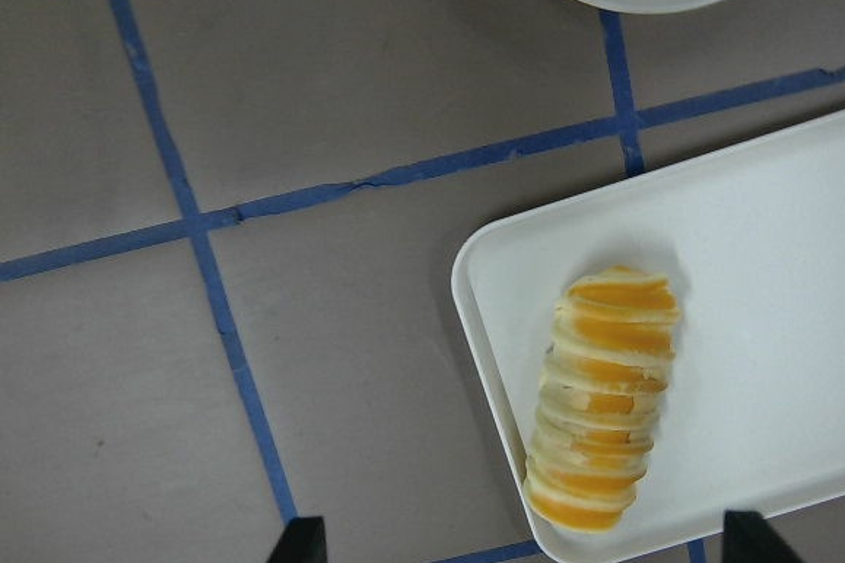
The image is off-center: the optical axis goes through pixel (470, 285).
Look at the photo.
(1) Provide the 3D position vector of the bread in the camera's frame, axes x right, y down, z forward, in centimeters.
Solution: (7.2, 3.5, 34.5)
